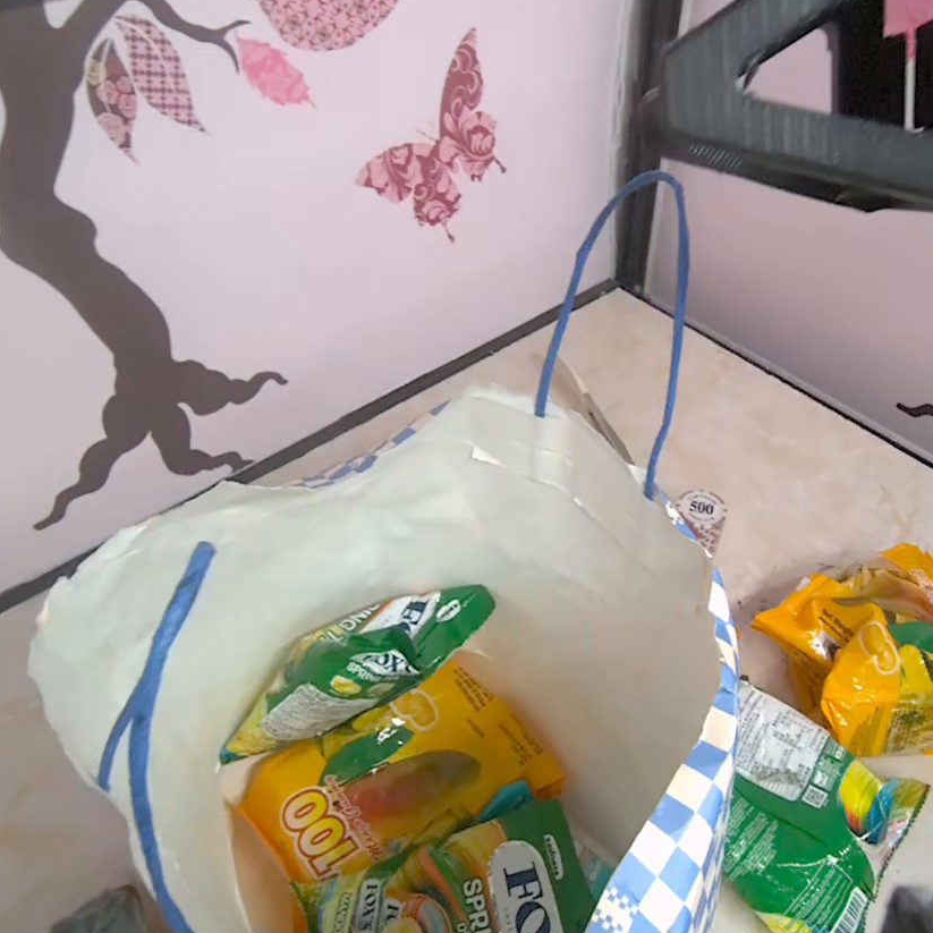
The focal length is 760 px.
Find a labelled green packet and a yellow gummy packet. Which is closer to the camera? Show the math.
Labelled green packet: at (364, 659), depth ≈ 41.6 cm
Yellow gummy packet: at (900, 672), depth ≈ 50.0 cm
Depths: 41.6 < 50.0
Answer: labelled green packet
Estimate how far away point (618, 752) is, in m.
0.470
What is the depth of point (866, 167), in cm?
14.6
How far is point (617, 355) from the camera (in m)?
0.873
